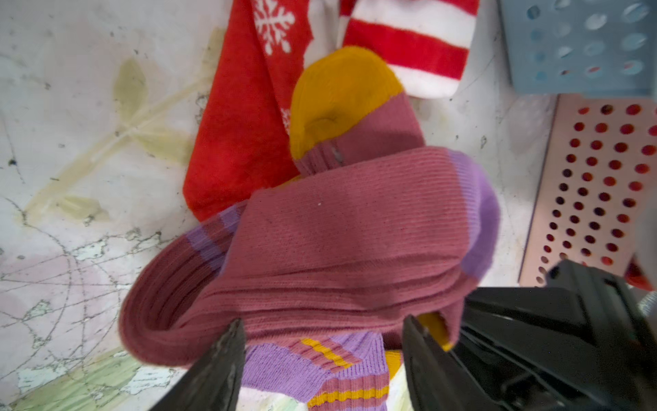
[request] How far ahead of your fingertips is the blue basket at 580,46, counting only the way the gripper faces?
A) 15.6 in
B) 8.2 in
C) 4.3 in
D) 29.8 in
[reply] C
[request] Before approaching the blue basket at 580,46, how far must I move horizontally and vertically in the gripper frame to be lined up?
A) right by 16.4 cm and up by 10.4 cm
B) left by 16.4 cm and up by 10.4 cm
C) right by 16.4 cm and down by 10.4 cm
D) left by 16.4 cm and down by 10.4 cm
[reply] A
